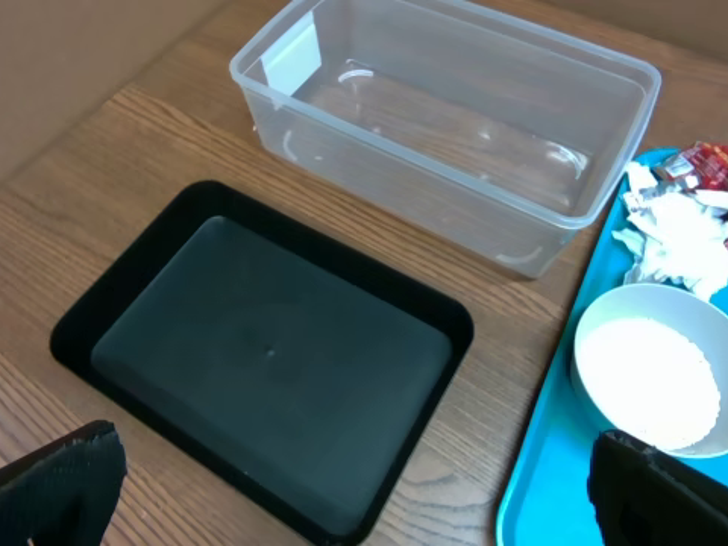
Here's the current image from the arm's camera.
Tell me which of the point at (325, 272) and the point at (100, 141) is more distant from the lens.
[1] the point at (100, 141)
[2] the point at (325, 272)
1
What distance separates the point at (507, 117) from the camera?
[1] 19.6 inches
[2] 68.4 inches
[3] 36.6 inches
1
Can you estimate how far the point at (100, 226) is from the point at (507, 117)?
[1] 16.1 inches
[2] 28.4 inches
1
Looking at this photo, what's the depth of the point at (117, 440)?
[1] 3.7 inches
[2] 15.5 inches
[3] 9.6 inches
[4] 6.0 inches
1
